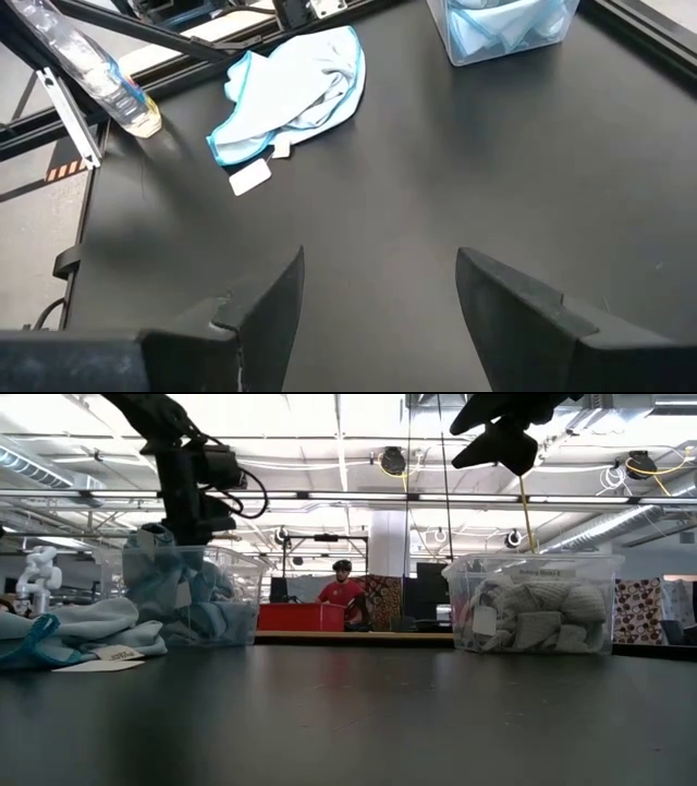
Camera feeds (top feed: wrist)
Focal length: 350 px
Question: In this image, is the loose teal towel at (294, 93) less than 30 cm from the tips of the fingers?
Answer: No

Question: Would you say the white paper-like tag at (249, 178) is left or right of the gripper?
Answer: left

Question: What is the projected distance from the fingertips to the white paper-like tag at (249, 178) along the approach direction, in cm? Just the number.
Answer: 32.5

